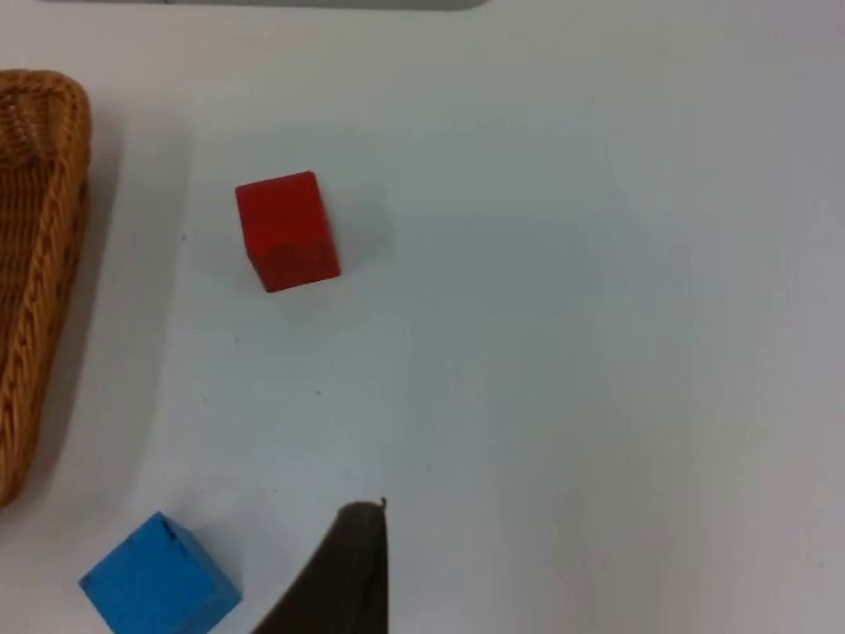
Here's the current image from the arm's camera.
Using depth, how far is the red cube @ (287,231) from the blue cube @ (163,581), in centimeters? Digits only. 19.8
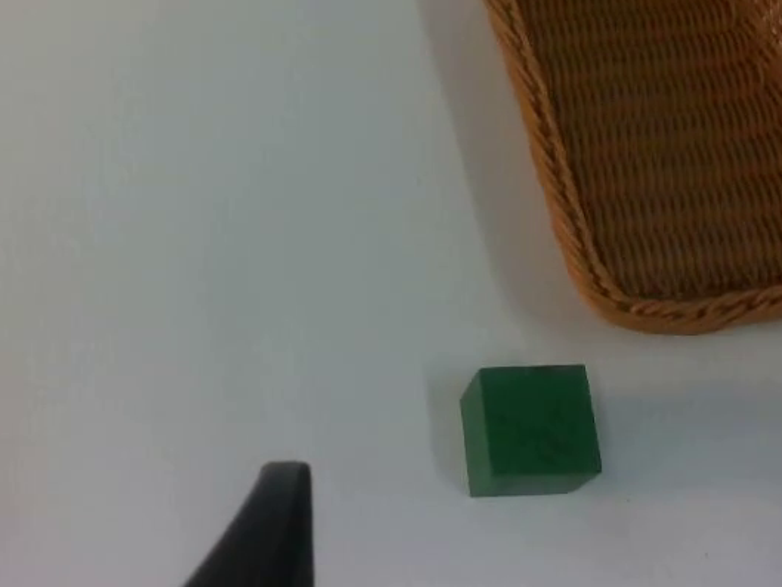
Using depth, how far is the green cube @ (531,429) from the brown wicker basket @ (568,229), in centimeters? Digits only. 9.4
